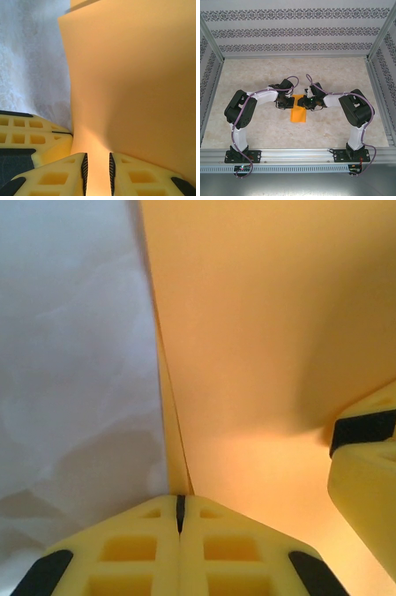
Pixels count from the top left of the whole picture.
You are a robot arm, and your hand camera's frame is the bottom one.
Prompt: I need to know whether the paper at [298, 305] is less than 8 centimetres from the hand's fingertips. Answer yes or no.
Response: yes

